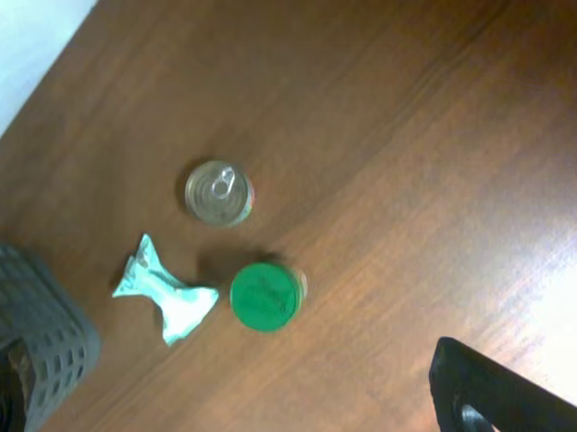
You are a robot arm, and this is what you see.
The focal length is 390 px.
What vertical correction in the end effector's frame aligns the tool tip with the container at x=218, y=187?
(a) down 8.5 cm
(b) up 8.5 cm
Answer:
a
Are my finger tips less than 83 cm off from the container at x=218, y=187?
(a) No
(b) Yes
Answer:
b
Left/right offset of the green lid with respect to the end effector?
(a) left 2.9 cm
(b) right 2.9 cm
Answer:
b
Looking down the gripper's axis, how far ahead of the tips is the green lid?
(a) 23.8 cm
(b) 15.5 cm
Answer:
a
